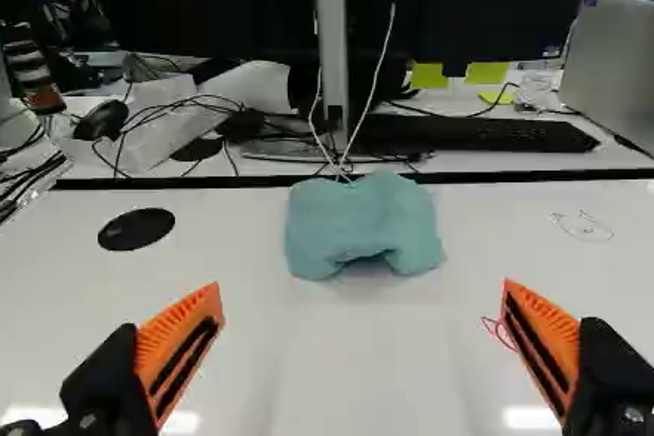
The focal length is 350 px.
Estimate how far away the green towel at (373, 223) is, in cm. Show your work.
Physical size ≈ 18.4 cm
Edge pixels: (286, 229), (435, 220)
Size in pixels = sqrt((435 - 286)^2 + (229 - 220)^2) = 149 px
Depth = focal length * physical size / size in pixels = 350 * 18.4 / 149 = 43.2 cm
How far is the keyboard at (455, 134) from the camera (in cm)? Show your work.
Physical size ≈ 41.6 cm
Edge pixels: (359, 134), (586, 134)
Size in pixels = 586 - 359 = 227 px
Depth = focal length * physical size / size in pixels = 350 * 41.6 / 227 = 64.1 cm
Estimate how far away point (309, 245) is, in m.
0.411
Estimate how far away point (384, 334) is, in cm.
33.7
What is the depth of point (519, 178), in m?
0.588
